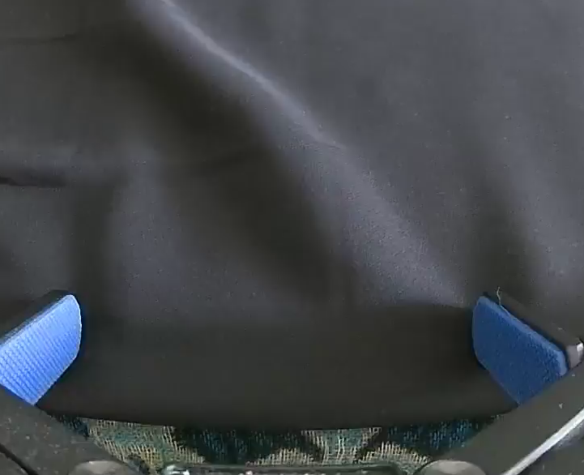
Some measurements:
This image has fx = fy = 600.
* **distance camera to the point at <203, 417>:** 127 millimetres
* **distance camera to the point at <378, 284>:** 136 millimetres
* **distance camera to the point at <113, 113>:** 163 millimetres
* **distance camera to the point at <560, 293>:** 138 millimetres
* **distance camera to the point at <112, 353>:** 130 millimetres
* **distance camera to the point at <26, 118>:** 161 millimetres
